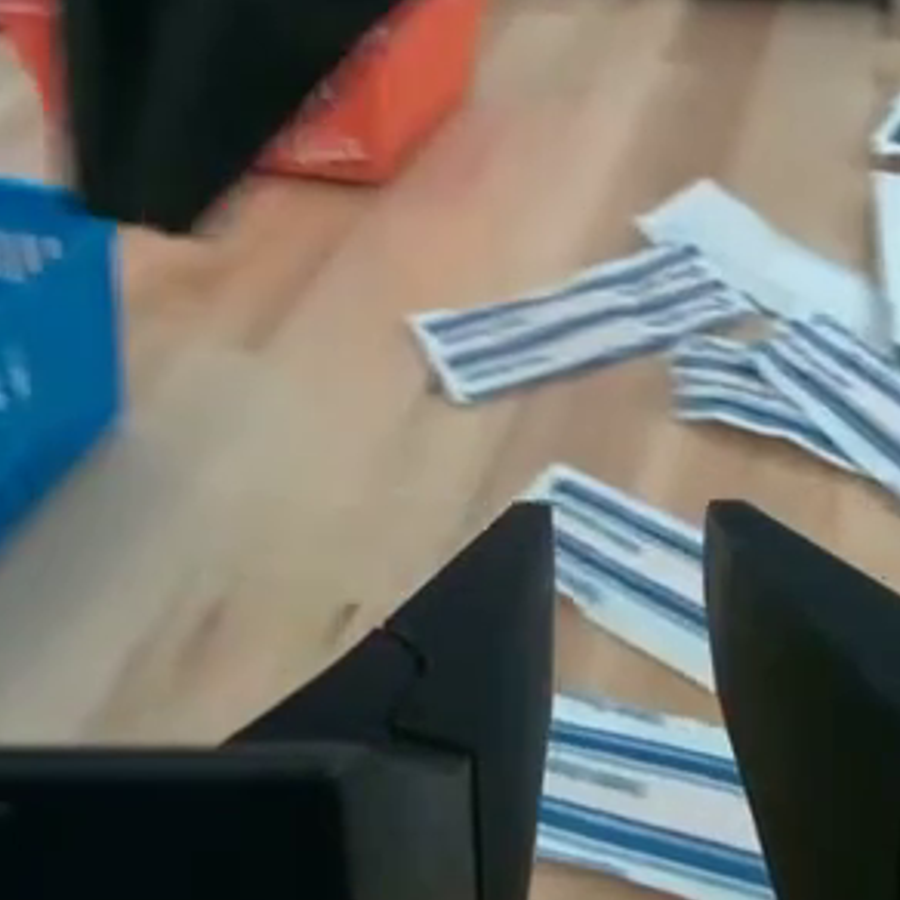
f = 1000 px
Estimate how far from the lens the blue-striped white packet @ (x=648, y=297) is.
11 in
